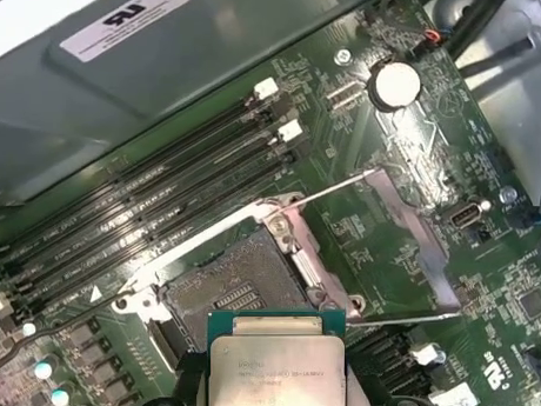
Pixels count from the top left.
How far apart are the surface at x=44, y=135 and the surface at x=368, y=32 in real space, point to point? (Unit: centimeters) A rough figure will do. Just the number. 15
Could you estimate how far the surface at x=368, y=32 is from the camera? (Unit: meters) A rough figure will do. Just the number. 0.22
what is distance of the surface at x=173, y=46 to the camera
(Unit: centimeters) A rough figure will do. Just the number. 14
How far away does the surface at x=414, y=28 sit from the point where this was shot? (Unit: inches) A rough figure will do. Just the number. 8
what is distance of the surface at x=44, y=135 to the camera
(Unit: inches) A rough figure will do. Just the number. 6
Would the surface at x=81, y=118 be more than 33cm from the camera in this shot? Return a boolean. false
